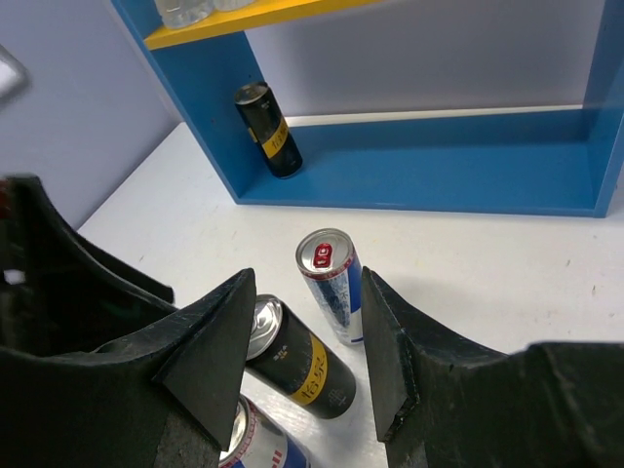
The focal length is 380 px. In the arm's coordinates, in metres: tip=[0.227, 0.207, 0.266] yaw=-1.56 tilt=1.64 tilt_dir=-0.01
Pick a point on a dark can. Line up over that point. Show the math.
Dark can: at (268, 129)
Spot straight below the gripper: (411, 455)
Error right in the image: about -0.127 m
Error up in the image: about 0.405 m
Image right, in the arm's axes = (cos(yaw), sin(yaw)) = (cos(-1.56), sin(-1.56)) = (0.011, -1.000)
Image up, in the arm's axes = (-sin(yaw), cos(yaw)) = (1.000, 0.011)
Move = error right * image right + error up * image up = -0.127 * (0.011, -1.000) + 0.405 * (1.000, 0.011) = (0.404, 0.131) m
Target = tip + move = (0.227, 0.207) + (0.404, 0.131) = (0.631, 0.338) m
Length of the move = sqrt(0.404^2 + 0.131^2) = 0.425 m
Lined up already (within 0.02 m)? 0.425 >= 0.02, so no
